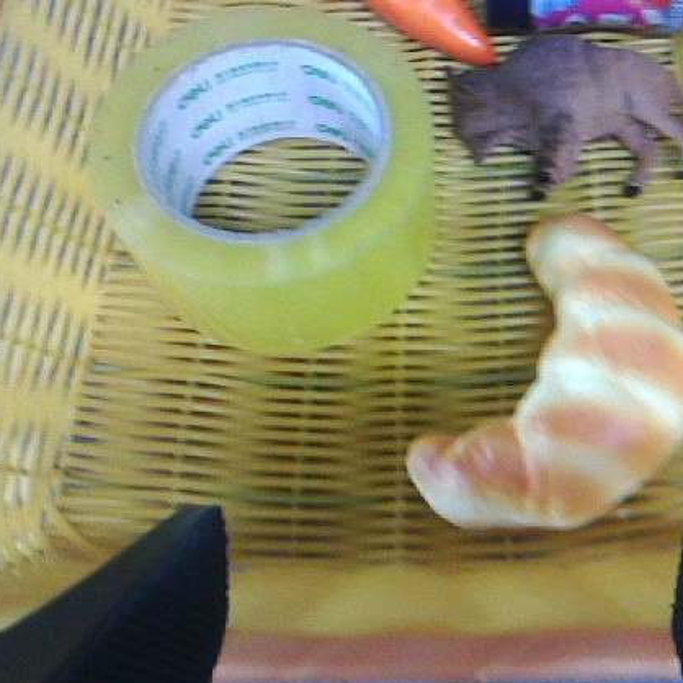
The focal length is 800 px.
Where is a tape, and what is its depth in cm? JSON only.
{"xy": [252, 74], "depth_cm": 28.7}
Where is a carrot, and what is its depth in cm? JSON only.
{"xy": [458, 28], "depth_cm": 31.8}
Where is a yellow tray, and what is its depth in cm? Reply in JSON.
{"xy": [92, 415], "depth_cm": 27.0}
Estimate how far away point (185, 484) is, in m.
0.26
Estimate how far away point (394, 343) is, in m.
0.28
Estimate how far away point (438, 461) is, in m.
0.24
